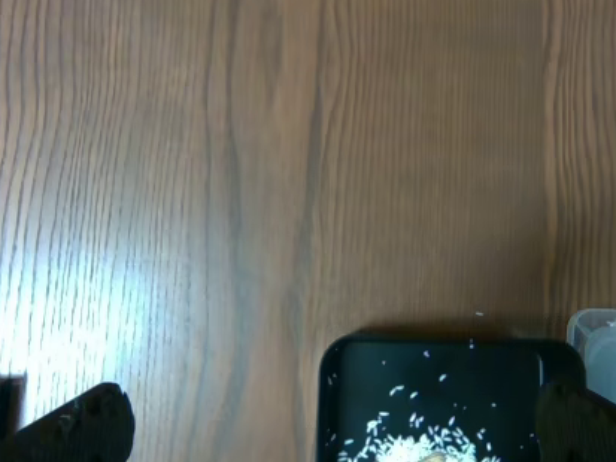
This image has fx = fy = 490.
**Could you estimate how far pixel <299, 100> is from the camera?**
14.9 in

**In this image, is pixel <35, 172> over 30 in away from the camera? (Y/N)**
N

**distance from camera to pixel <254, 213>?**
14.4 in

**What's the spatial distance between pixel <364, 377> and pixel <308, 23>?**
11.0 in

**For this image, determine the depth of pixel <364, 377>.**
14.0 in

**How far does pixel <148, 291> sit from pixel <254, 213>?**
3.7 in

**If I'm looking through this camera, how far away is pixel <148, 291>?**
14.0 in

